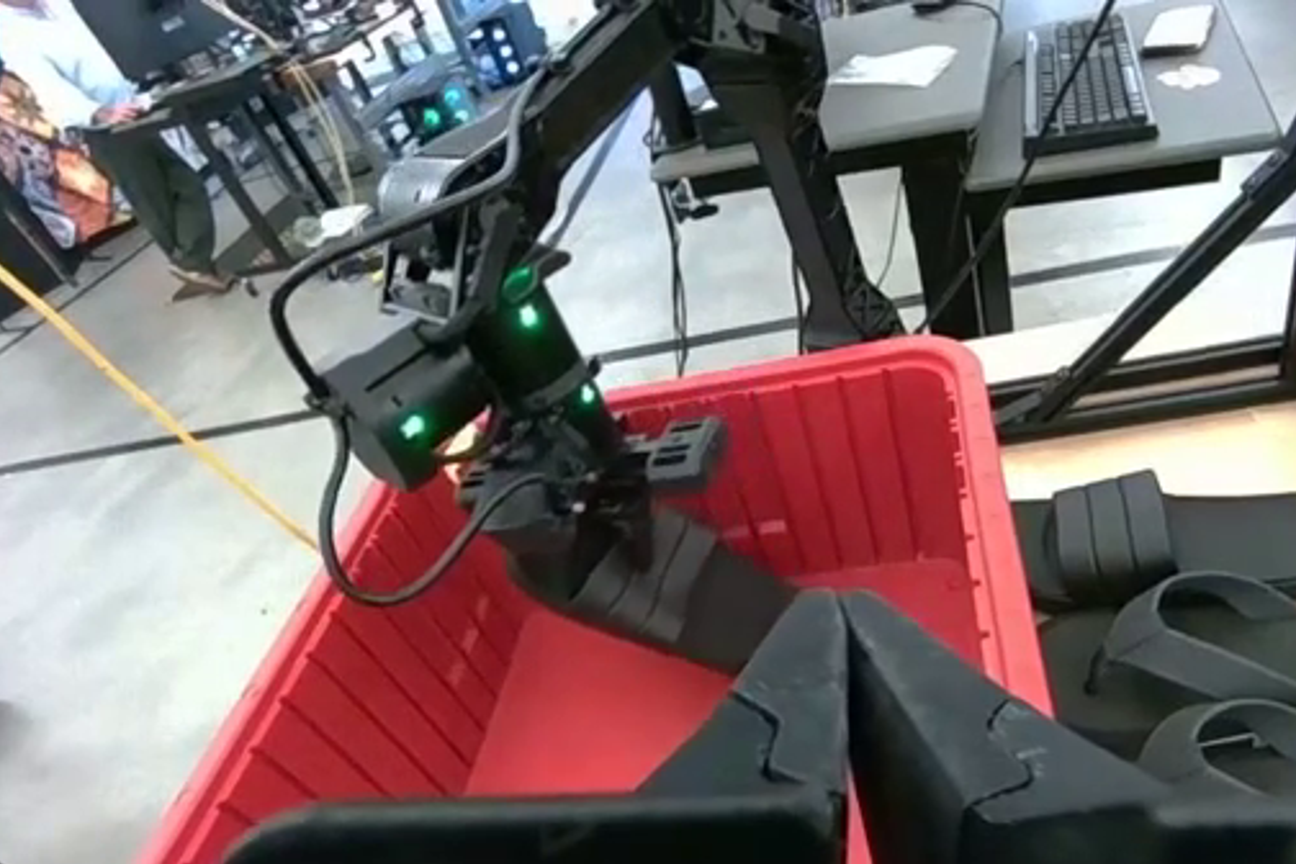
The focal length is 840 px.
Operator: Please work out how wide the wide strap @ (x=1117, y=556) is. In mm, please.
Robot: 77mm.
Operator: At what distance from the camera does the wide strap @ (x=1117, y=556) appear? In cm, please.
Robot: 59.0cm.
